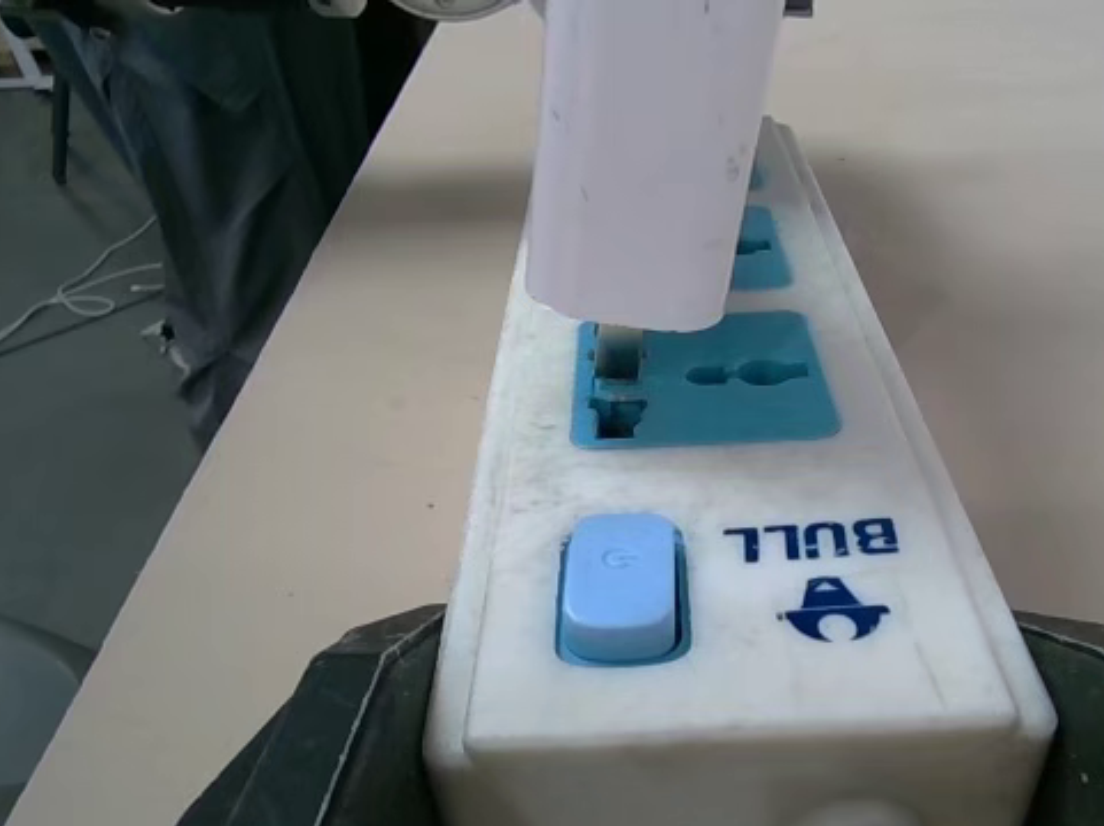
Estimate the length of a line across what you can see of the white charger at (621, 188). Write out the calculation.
True span ≈ 2.1 cm
Opposite edges: (532, 186), (745, 192)
Span in pixels = √((745 − 532)² + (192 − 186)²) = 213 px
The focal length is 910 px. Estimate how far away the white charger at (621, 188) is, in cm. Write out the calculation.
Distance = focal length × true span ÷ span in pixels = 910 × 2.1 ÷ 213 = 9.0 cm
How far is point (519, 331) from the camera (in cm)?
13.0
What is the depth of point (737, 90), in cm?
8.3
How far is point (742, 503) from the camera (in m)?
0.10
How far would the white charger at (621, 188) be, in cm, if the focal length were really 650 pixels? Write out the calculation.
Distance = focal length × true span ÷ span in pixels = 650 × 2.1 ÷ 213 = 6.4 cm
